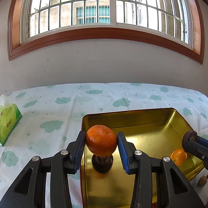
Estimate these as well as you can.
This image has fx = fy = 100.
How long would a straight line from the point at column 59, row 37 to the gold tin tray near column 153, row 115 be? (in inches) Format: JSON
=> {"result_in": 22.8}
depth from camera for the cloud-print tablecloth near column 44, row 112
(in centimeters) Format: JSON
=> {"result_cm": 27.8}
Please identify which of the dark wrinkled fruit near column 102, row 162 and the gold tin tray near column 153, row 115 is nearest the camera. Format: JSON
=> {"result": "dark wrinkled fruit"}
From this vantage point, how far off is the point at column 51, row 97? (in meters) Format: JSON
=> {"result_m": 0.359}
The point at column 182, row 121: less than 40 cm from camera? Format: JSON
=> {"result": true}
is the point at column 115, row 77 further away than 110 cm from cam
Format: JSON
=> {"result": false}
